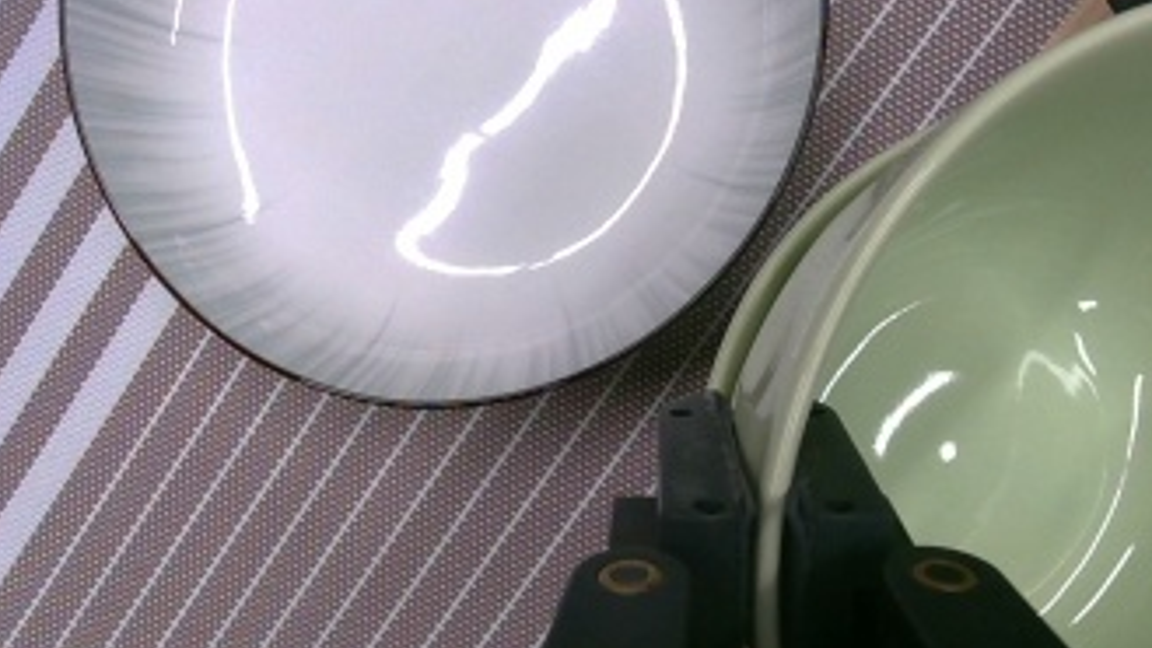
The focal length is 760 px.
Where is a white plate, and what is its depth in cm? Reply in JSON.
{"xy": [435, 183], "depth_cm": 20.0}
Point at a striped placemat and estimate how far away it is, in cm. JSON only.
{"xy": [225, 541], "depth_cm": 21.8}
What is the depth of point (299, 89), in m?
0.201
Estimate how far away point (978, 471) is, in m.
0.177
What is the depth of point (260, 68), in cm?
20.1
